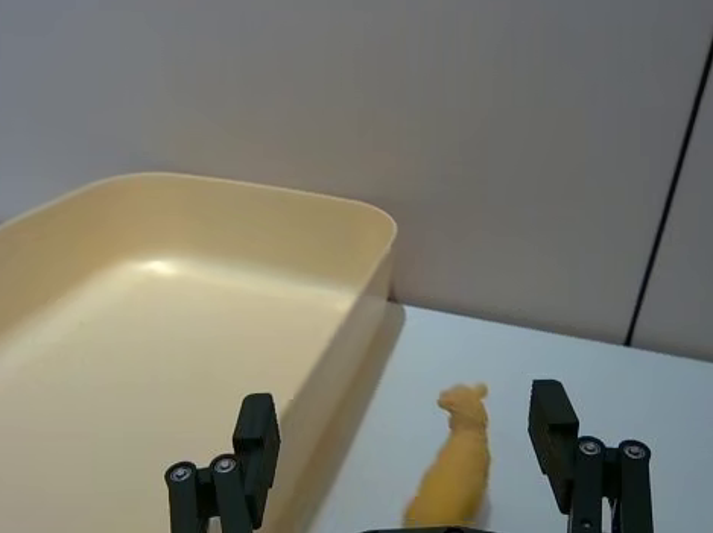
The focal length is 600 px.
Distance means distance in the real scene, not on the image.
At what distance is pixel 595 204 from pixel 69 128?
0.428m

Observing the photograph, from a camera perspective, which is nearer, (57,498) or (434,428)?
(57,498)

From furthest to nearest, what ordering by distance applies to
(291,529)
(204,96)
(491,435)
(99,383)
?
(204,96) > (99,383) > (491,435) > (291,529)

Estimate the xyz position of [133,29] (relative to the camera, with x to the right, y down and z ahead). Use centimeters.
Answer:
(-16.6, -17.7, 45.8)

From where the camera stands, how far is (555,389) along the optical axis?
0.558ft

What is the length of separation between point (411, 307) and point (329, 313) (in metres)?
0.067

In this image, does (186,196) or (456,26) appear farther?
(186,196)

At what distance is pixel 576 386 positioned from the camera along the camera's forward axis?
0.408 metres

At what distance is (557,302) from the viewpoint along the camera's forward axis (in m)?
0.458

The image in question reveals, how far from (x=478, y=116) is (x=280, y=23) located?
6.01 inches

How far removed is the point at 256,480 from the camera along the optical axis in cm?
15.1

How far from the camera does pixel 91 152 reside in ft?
1.706

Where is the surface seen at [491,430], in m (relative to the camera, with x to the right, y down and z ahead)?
(0.085, 0.103, 0.369)

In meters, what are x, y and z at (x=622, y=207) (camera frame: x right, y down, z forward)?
(0.188, -0.042, 0.411)

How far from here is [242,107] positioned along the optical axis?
46.0 cm

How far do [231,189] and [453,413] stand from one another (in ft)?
0.905

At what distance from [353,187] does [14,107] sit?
0.300 meters

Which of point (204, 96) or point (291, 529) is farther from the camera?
point (204, 96)

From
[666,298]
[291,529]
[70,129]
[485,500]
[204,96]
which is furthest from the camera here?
[70,129]

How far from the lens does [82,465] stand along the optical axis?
33.7 cm

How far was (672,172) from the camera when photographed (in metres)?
0.392

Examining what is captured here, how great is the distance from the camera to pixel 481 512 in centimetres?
31.6

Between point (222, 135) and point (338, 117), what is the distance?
98 millimetres
